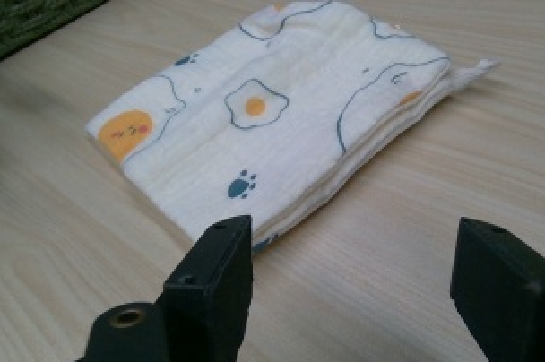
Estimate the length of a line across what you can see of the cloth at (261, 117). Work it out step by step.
True span ≈ 14.9 cm
Edge pixels: (155, 203), (382, 22)
Span in pixels = √((382 − 155)² + (203 − 22)²) = 290 px
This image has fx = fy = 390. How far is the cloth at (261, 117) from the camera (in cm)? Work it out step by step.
Distance = focal length × true span ÷ span in pixels = 390 × 14.9 ÷ 290 = 20.0 cm
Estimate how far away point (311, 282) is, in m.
0.150
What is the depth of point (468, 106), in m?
0.193
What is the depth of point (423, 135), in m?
0.186
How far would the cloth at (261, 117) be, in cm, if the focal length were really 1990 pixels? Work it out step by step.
Distance = focal length × true span ÷ span in pixels = 1990 × 14.9 ÷ 290 = 102.2 cm
